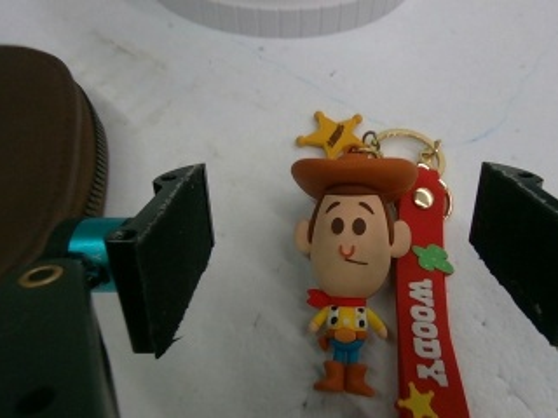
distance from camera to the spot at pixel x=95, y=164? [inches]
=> 5.1
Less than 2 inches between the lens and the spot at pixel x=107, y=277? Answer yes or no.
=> no
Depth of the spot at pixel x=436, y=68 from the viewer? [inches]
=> 6.8
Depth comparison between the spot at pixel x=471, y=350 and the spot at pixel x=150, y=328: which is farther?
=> spot at pixel x=471, y=350
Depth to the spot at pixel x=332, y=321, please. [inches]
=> 4.2
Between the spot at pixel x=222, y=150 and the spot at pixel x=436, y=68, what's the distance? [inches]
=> 4.3
